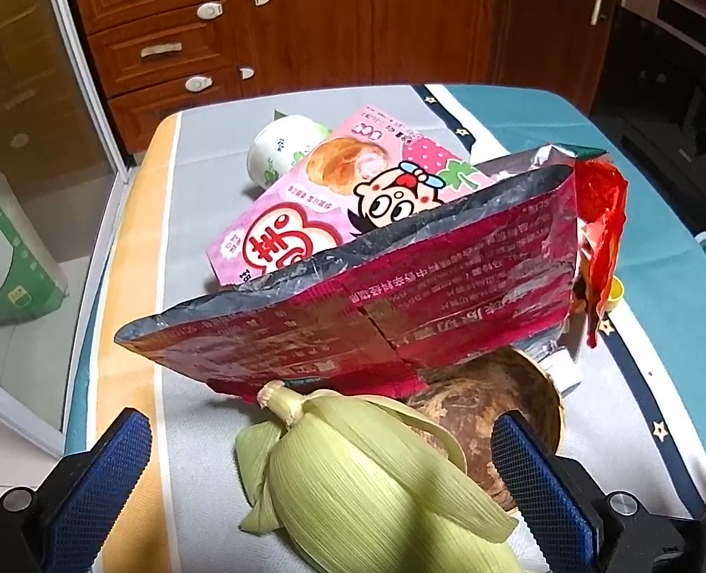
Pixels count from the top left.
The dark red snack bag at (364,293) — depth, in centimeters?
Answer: about 14.0 centimeters
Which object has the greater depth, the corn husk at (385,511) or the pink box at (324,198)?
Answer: the pink box
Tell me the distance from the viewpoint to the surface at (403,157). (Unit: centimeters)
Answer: about 22.8 centimeters
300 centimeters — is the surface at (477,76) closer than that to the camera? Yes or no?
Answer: yes
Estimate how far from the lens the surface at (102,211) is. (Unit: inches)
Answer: about 43.9 inches
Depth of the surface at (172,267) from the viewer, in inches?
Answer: about 12.3 inches
